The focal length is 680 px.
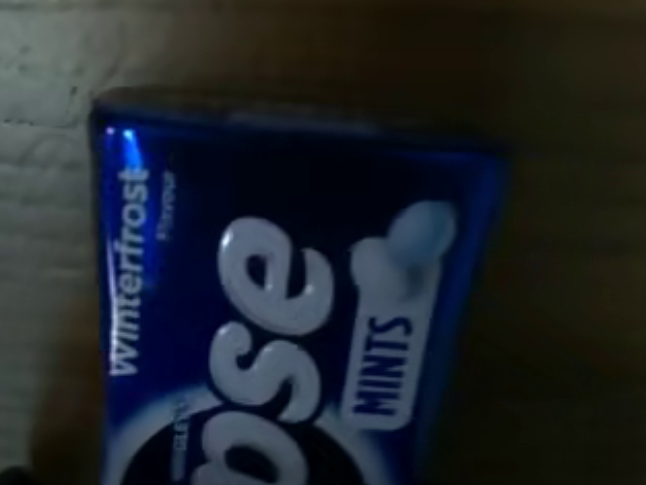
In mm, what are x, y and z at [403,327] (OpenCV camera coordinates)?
(7, 8, 64)

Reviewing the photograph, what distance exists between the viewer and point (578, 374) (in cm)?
9.7

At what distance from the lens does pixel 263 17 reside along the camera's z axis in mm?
80

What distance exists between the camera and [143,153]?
5.9 centimetres

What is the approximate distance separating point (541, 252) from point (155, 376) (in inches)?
2.08

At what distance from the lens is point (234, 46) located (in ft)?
0.27

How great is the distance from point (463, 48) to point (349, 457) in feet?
0.16

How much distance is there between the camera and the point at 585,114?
0.284 feet

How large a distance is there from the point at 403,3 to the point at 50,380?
68 mm

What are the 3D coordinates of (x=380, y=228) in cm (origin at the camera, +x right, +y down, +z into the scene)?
(0.5, -0.1, 6.2)

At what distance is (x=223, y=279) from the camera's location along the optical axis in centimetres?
6.2

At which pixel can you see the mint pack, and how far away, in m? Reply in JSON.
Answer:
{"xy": [281, 384], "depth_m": 0.064}

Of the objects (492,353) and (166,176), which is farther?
(492,353)

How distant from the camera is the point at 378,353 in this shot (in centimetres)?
6.5

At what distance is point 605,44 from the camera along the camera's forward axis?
84mm

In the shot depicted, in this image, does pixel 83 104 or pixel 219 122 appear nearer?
pixel 219 122

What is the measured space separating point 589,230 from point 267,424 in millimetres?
50
